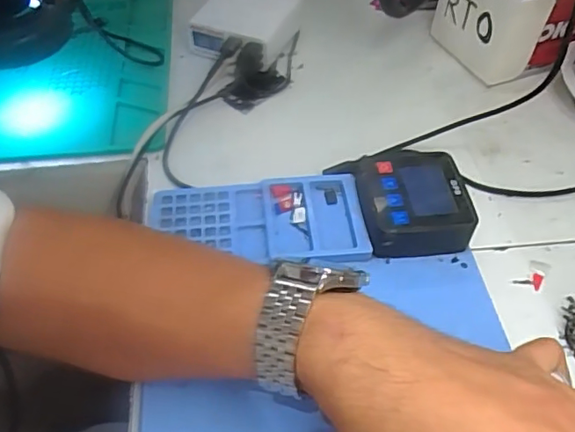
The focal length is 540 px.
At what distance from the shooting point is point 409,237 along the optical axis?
364mm

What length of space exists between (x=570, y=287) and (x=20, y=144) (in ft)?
1.483

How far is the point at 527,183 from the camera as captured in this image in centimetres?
43.5

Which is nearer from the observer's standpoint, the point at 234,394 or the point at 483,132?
the point at 234,394

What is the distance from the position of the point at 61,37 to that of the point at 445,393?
354 millimetres

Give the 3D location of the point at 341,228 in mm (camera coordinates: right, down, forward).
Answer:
(38, 8, 394)

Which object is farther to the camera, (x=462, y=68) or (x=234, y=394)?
(x=462, y=68)

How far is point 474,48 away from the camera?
1.633 ft

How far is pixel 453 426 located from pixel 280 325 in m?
0.081

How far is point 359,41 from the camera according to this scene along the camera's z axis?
0.557m

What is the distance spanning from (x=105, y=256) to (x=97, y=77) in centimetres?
27.7

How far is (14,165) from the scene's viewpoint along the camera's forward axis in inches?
17.08

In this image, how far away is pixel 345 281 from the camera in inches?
10.40

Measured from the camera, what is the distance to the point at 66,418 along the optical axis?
0.498 meters

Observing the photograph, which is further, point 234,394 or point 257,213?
point 257,213

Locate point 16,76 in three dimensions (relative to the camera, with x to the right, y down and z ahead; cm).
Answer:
(-26.5, -13.6, 50.0)

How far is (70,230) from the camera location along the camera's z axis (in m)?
0.311

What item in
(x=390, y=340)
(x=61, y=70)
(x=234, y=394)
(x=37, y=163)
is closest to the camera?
(x=390, y=340)

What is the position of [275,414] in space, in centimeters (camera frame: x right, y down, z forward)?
(-0.7, 11.1, 31.4)

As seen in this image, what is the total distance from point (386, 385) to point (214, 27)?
38.3cm

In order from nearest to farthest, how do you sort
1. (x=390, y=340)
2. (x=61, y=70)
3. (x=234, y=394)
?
(x=390, y=340) < (x=234, y=394) < (x=61, y=70)

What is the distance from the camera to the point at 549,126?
477mm

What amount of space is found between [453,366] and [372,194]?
0.531ft
